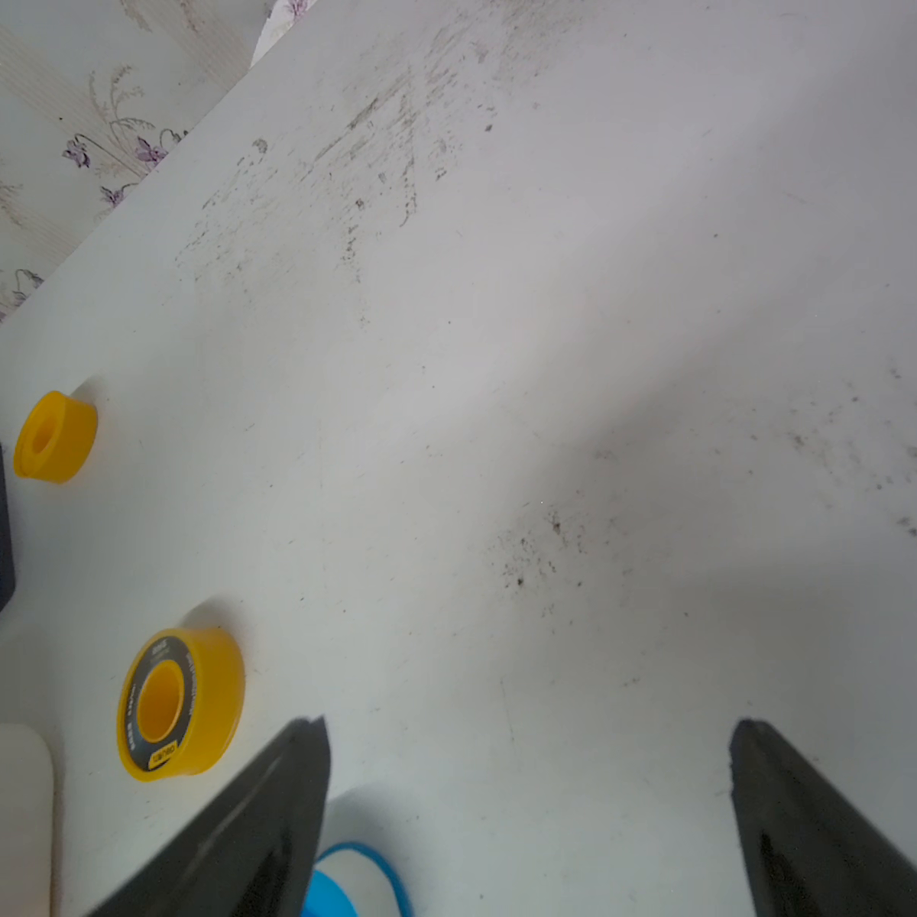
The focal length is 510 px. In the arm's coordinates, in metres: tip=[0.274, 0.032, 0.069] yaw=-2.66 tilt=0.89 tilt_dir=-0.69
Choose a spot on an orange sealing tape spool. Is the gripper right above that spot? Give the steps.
Orange sealing tape spool: pixel (56, 441)
Going straight down, the gripper lands at: (617, 713)
Error right in the picture ≈ -0.349 m
Error up in the picture ≈ 0.131 m
Picture right, in the arm's axes = (cos(yaw), sin(yaw)) = (cos(-2.66), sin(-2.66)) = (-0.886, -0.463)
Picture up, in the arm's axes = (-sin(yaw), cos(yaw)) = (0.463, -0.886)
Move = error right · picture right + error up · picture up = -0.349 · (-0.886, -0.463) + 0.131 · (0.463, -0.886) = (0.370, 0.046) m
New position = tip + move = (0.274, 0.032) + (0.370, 0.046) = (0.644, 0.078) m
Length of the move = √(0.370² + 0.046²) = 0.373 m
Lined up (within 0.02 m)? 0.373 ≥ 0.02, so no
